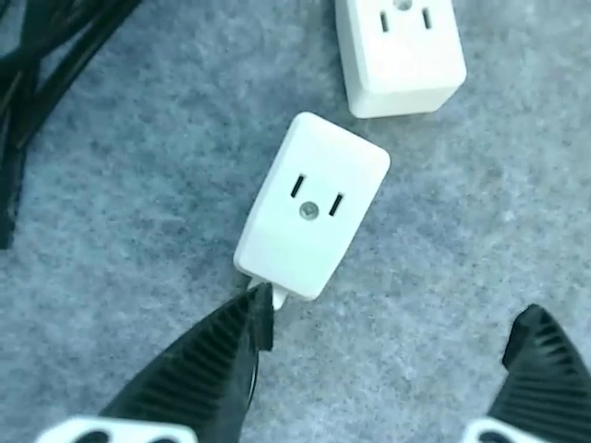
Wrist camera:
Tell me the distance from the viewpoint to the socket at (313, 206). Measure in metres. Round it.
0.12 metres

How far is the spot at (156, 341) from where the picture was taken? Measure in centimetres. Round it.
14 centimetres

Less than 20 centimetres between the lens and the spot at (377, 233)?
Yes

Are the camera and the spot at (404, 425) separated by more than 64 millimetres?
Yes

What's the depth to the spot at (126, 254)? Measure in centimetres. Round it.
14 centimetres

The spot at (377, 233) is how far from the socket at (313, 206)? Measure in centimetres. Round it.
3 centimetres

